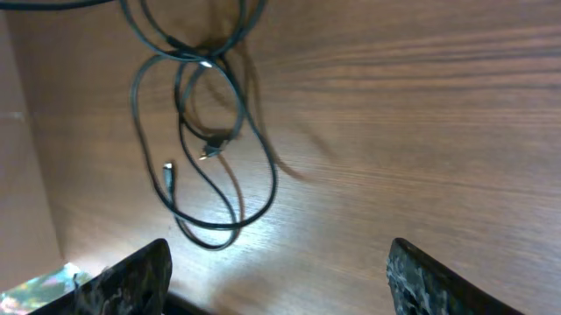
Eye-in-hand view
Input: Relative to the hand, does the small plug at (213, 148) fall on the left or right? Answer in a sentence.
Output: In the photo, the small plug at (213, 148) is found to the left of the gripper.
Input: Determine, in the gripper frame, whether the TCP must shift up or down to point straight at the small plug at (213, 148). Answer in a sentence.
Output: In the end effector's frame, pointing straight at the small plug at (213, 148) requires the gripper to move down.
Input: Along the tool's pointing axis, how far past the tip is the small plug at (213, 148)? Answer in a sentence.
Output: Along where the gripper points, the separation between its tips and the small plug at (213, 148) is 0.245 m.
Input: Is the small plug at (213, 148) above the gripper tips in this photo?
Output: Yes.
